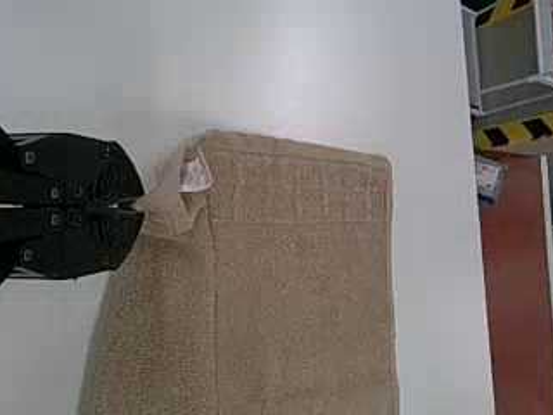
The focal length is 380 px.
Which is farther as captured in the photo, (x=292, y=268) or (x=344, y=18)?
(x=344, y=18)

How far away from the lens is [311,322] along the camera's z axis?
326 millimetres

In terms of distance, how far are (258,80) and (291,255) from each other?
5.91 inches

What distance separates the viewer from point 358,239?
0.361 meters

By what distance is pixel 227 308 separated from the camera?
282 millimetres

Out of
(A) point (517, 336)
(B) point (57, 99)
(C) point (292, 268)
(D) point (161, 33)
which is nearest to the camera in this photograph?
(B) point (57, 99)

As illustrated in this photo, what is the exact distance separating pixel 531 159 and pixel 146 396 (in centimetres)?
284.9

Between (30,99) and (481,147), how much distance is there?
88.06 inches

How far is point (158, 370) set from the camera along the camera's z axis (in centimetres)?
25.1

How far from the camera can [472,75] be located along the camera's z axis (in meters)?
1.936

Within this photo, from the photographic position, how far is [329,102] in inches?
14.11

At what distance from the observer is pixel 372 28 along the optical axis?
39.9 centimetres

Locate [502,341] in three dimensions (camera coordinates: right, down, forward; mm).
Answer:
(1263, 752, 2110)

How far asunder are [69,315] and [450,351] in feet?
1.341

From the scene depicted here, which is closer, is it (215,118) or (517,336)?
(215,118)

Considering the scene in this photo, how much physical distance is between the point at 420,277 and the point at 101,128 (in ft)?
1.157

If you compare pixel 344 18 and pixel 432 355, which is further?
pixel 432 355

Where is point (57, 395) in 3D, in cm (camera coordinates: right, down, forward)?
(-13.2, 11.3, 22.1)

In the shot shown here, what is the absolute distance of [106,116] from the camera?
24.6 cm

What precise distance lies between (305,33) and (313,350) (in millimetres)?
287

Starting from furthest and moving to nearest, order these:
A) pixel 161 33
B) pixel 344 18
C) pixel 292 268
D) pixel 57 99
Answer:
pixel 344 18
pixel 292 268
pixel 161 33
pixel 57 99

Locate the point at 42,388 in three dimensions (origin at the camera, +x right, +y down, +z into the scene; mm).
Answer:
(-139, 107, 217)

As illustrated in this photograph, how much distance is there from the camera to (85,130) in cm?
23.9
